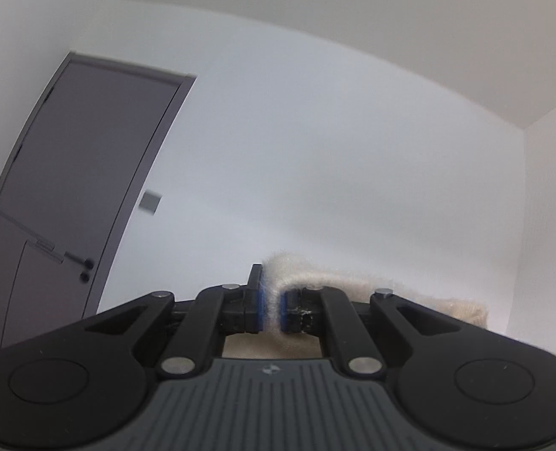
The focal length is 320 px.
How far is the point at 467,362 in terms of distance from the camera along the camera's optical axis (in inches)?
2.42

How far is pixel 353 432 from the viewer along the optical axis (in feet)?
0.16

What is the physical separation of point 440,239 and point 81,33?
7.819 ft

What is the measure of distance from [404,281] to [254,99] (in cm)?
114.0

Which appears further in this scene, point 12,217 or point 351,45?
point 351,45

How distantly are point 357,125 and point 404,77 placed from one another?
50.0 cm

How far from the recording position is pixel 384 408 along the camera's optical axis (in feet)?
0.18

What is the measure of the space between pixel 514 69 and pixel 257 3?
1.53 metres

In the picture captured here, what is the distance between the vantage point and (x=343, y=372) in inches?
2.56

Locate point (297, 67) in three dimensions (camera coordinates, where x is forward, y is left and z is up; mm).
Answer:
(1570, -104, 835)

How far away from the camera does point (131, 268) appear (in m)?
1.30

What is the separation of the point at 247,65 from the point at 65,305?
1491 millimetres

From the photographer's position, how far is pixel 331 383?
0.06 m

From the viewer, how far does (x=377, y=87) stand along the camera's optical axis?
1.60m

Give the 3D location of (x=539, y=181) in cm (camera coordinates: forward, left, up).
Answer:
(149.6, -162.3, 24.1)

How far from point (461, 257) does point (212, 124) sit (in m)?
1.41

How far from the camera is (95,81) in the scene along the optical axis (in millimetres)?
1433

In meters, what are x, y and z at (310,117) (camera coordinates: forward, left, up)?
(1.520, -0.159, 0.527)

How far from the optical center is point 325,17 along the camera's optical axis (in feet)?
4.88
